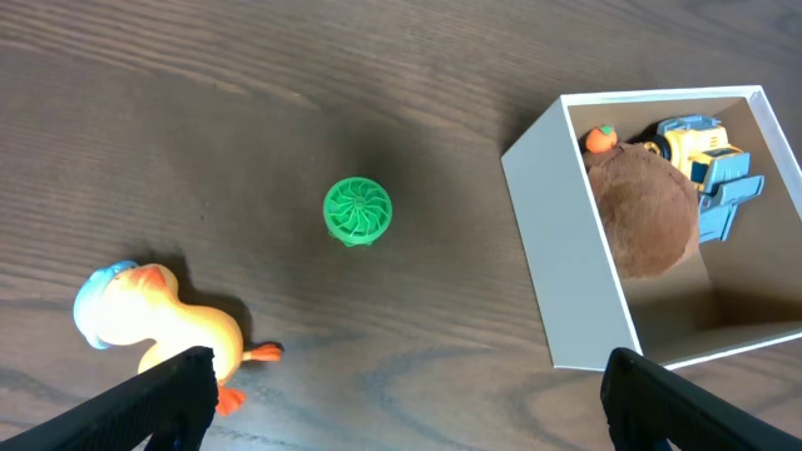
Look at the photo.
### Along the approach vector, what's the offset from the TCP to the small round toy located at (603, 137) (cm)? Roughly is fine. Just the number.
26

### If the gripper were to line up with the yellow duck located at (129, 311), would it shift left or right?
left

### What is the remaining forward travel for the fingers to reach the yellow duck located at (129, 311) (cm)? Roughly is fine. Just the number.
12

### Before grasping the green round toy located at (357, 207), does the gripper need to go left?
Yep

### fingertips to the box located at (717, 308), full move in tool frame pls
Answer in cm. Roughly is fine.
29 to the right, 16 down, 23 forward

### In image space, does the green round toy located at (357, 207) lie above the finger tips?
Yep

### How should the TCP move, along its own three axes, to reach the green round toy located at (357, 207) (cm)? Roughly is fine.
3 to the left, 5 down, 20 forward

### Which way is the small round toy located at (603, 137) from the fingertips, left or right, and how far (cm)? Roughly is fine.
16 to the right

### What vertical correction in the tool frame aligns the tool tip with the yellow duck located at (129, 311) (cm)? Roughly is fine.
8 down

